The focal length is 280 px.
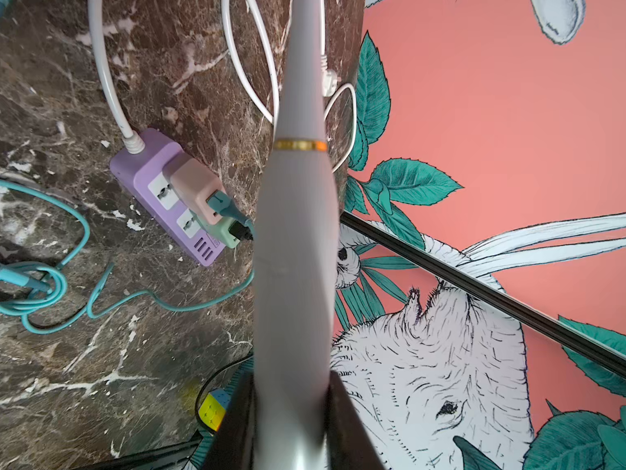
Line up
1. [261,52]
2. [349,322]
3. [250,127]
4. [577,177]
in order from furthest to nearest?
[349,322], [577,177], [250,127], [261,52]

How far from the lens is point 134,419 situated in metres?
0.393

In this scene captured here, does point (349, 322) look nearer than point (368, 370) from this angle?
No

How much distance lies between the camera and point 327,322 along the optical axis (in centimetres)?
7.3

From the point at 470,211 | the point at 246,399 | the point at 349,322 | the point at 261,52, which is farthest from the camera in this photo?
the point at 349,322

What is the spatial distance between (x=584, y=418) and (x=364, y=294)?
0.555 metres

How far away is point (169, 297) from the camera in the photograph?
341 millimetres

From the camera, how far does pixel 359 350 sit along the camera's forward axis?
795 mm

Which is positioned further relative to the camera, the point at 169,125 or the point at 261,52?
the point at 261,52

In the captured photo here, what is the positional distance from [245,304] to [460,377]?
1.953 feet

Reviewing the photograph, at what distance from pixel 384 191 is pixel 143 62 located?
0.696m

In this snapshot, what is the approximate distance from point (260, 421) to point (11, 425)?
0.316m

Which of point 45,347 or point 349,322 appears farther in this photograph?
point 349,322

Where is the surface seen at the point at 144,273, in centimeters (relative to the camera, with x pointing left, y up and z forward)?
(18.3, -3.9, 28.5)

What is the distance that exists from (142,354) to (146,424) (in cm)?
16.9

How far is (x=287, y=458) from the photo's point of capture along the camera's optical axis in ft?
0.252

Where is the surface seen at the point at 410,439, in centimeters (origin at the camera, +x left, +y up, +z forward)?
(-23.0, -45.8, 69.5)

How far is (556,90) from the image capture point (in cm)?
43.8

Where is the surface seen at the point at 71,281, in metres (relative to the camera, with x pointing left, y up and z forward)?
(0.206, -0.037, 0.219)

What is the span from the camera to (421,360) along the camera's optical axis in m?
0.780

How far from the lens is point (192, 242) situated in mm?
286

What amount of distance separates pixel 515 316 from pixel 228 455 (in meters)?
0.971

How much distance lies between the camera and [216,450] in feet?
0.203
